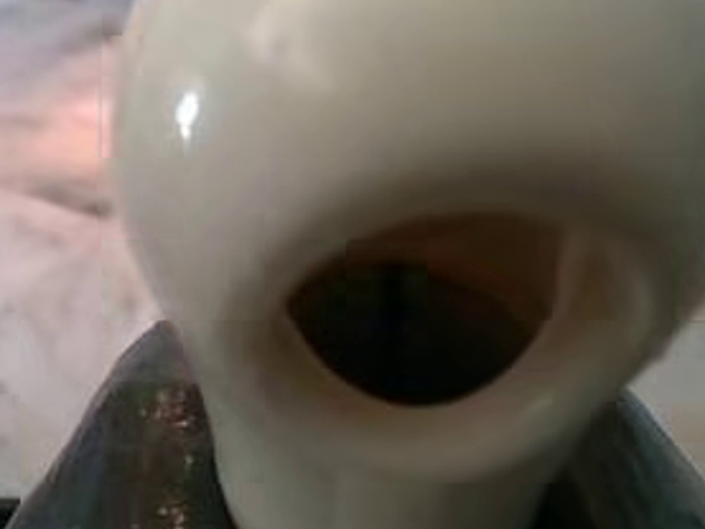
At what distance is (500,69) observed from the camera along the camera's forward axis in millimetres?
55

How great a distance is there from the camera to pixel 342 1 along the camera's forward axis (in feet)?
0.179

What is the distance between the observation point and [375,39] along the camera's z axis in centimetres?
5.4

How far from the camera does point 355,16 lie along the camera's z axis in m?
0.054

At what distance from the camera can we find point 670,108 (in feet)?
0.196

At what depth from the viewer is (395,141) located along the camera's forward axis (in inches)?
2.21

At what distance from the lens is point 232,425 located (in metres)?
0.057

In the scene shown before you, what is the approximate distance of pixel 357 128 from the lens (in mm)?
56
